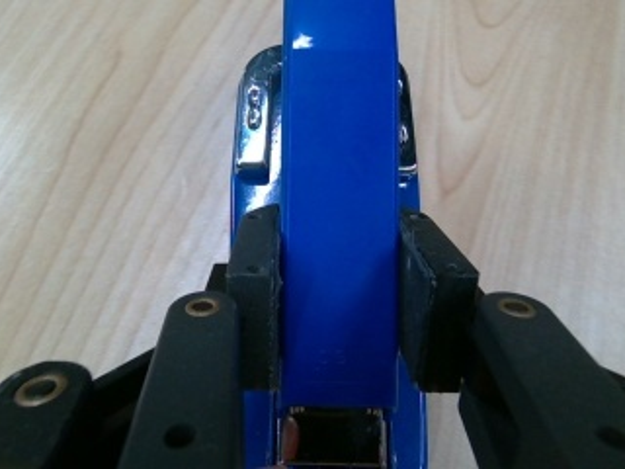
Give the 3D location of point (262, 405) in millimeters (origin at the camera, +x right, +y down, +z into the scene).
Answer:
(-11, 37, 91)

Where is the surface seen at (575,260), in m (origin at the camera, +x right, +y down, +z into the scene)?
(0.079, 0.008, 0.133)

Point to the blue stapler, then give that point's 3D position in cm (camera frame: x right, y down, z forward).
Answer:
(340, 147), at (0.6, -1.8, 8.7)

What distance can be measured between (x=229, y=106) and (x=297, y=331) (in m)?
0.10

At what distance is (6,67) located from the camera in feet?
0.50

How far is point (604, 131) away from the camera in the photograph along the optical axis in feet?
0.49

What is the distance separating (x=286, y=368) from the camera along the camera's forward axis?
84 millimetres

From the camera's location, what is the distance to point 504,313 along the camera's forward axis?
0.233ft

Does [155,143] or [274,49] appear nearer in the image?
[274,49]

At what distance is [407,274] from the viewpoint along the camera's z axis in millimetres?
83

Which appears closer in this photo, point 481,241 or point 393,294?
point 393,294

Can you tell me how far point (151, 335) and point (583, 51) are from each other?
18.2 cm

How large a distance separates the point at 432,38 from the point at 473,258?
0.288 ft

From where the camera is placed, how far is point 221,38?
160mm

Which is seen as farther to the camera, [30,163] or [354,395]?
[30,163]

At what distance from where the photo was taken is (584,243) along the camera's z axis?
13.5cm

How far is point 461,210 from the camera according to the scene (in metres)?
0.14
